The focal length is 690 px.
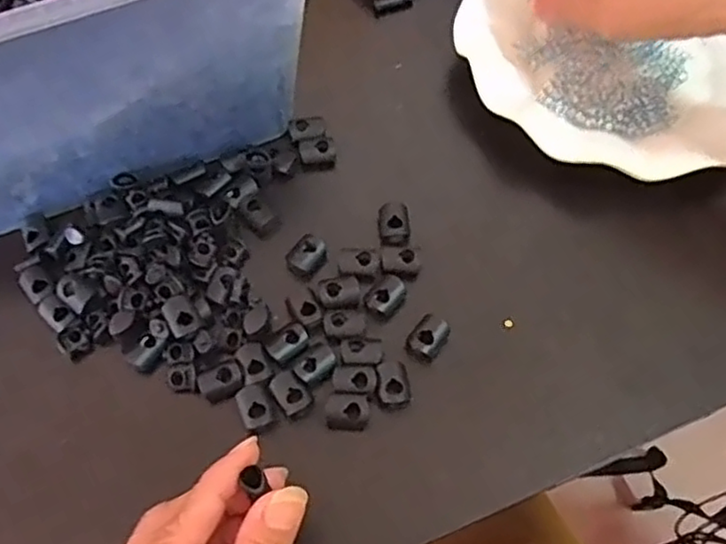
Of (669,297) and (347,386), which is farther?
(669,297)

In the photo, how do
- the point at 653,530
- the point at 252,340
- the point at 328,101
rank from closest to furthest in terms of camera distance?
the point at 252,340
the point at 328,101
the point at 653,530

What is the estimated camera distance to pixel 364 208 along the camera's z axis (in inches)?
14.76

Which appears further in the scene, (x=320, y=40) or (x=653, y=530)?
(x=653, y=530)

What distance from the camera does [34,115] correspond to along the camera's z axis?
293 millimetres

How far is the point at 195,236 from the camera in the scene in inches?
13.69

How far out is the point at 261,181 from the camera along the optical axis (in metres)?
0.373

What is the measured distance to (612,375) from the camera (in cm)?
33.6

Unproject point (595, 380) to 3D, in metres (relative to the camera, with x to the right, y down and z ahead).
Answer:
(0.111, 0.052, 0.335)

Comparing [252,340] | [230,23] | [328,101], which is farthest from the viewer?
[328,101]

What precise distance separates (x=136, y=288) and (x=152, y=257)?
1.9 centimetres

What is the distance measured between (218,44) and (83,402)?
0.183 meters

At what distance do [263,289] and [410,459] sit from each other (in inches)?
4.44

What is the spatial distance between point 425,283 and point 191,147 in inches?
5.62

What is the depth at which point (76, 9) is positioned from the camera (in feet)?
0.805

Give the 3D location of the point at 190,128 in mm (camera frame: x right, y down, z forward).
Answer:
(-88, -73, 348)

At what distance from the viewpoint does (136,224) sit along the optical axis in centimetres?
34.6

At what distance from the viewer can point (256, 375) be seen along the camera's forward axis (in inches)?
12.67

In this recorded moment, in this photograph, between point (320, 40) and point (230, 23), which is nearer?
point (230, 23)

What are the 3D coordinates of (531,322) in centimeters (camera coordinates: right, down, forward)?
(8.3, 2.5, 34.6)

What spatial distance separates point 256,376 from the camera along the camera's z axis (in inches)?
12.67

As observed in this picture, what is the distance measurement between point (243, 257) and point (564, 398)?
17.2 cm
